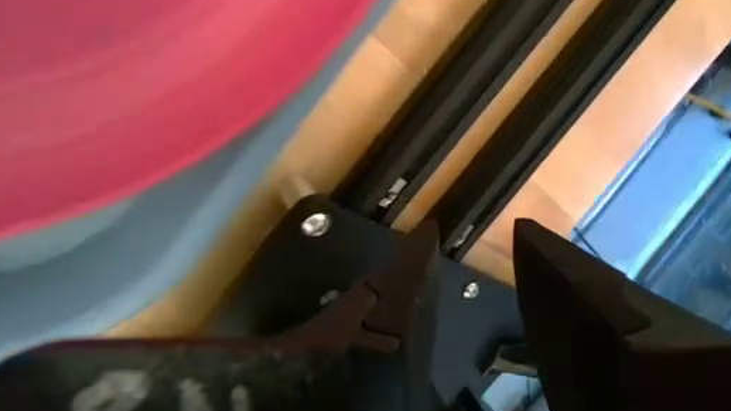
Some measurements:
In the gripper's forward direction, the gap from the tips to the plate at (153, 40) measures 3.6 centimeters.
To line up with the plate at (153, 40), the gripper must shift left.
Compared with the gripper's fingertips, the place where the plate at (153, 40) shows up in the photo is higher.
